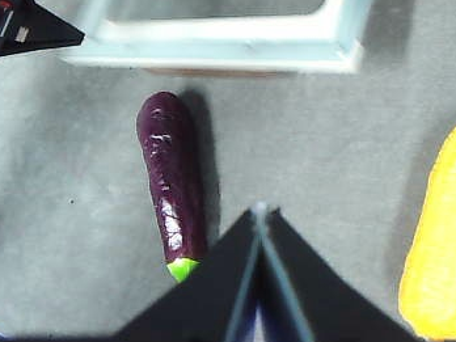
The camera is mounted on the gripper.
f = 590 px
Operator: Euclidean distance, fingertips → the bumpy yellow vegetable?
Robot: 22.1 cm
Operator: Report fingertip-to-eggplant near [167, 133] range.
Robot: 34.1 cm
